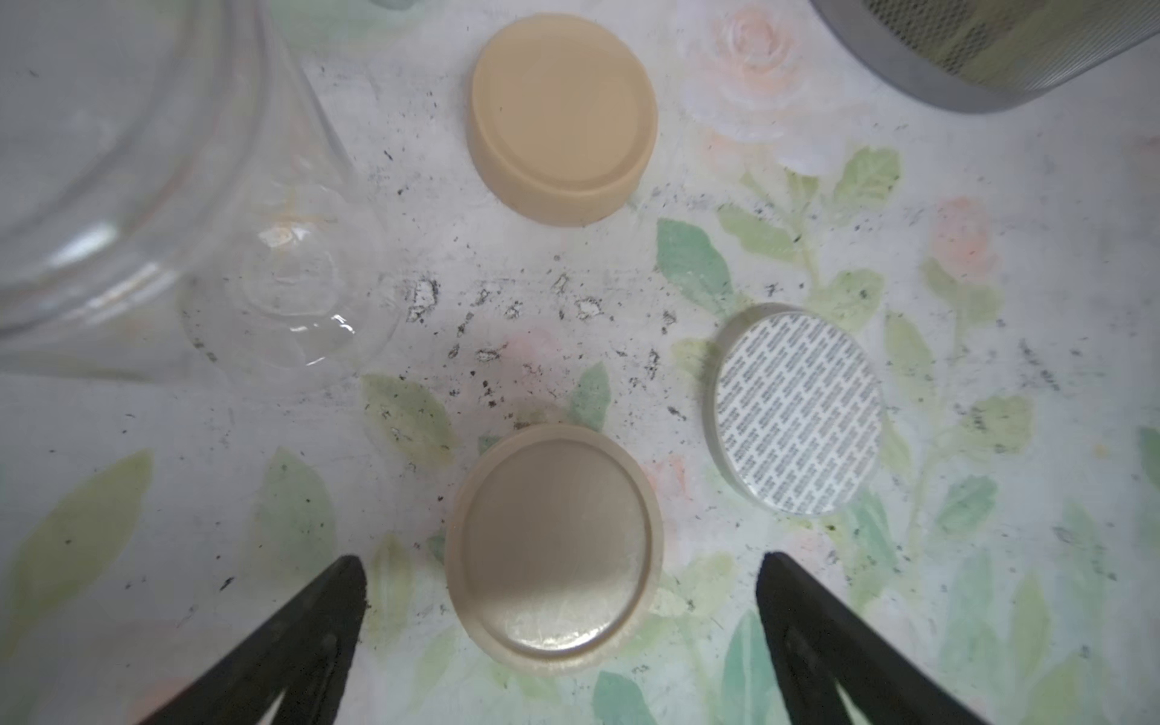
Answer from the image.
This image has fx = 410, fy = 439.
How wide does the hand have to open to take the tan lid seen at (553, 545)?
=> ~7.6 centimeters
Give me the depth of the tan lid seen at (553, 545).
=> ~14.1 centimeters
